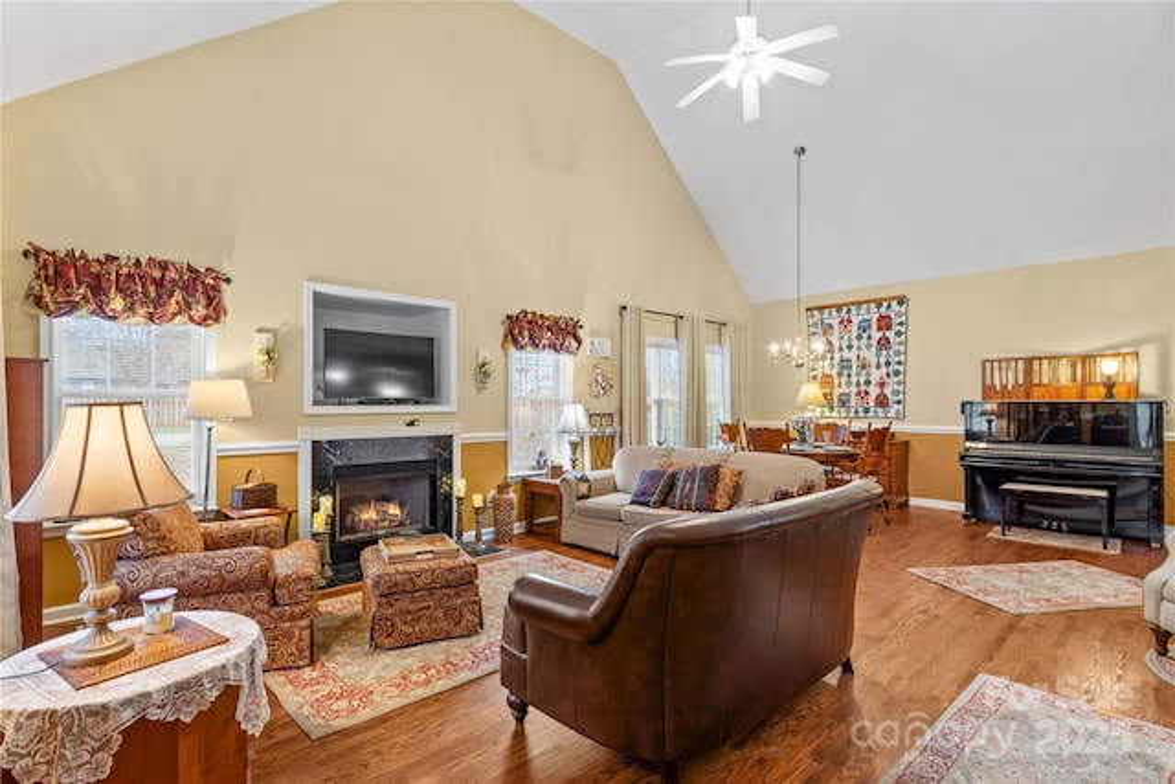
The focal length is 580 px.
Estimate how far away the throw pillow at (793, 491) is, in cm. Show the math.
Edges: (767, 497), (816, 485)
Physical size ≈ 33.0 cm
Size in pixels = √((816 − 767)² + (497 − 485)²) = 50 px
Depth = focal length × physical size ÷ size in pixels = 580 × 33.0 ÷ 50 = 382.8 cm
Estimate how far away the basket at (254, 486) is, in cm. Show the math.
Edges: (231, 491), (277, 491)
Physical size ≈ 31.9 cm
Size in pixels = 277 − 231 = 46 px
Depth = focal length × physical size ÷ size in pixels = 580 × 31.9 ÷ 46 = 402.2 cm
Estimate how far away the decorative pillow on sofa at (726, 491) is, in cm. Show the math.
Edges: (731, 465), (724, 510)
Physical size ≈ 35.9 cm
Size in pixels = √((731 − 724)² + (510 − 465)²) = 46 px
Depth = focal length × physical size ÷ size in pixels = 580 × 35.9 ÷ 46 = 452.7 cm
